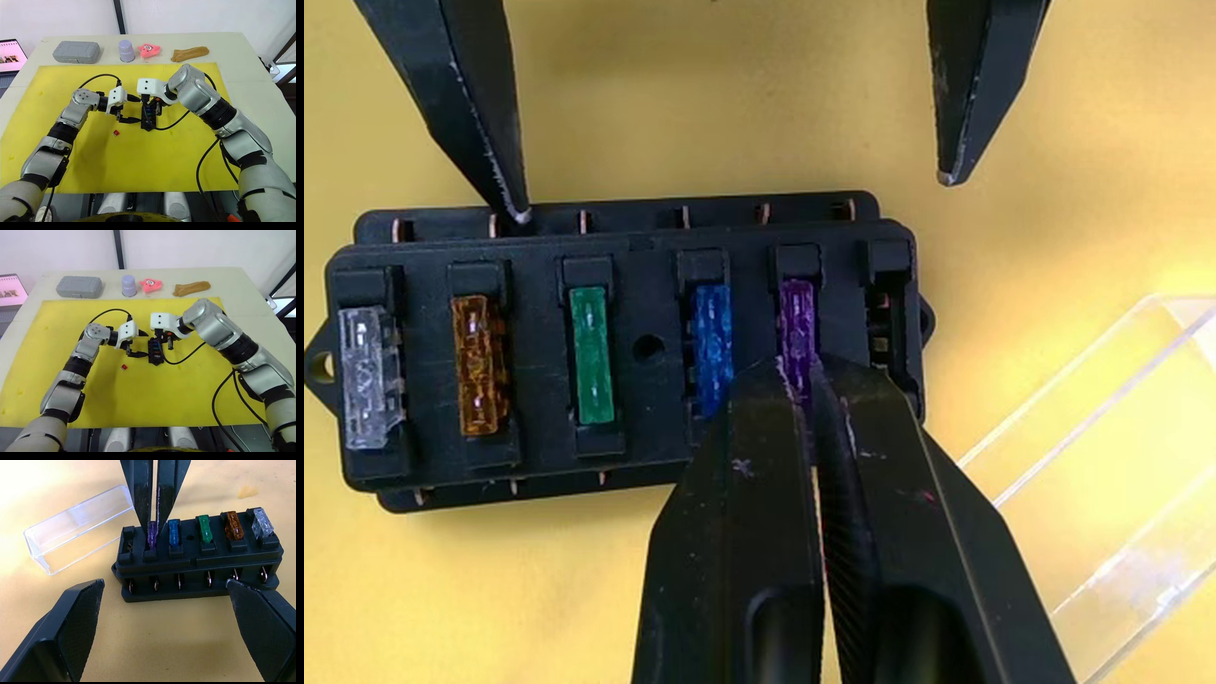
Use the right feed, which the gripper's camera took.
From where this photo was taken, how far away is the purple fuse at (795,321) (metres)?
That's 0.105 m.
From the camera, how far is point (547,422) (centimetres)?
Maybe 10.0 cm.
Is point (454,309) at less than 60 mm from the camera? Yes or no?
No.
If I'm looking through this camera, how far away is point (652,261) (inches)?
Around 4.0 in.
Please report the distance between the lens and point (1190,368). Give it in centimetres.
Its depth is about 14.2 cm.
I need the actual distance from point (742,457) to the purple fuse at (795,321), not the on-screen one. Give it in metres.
About 0.038 m apart.
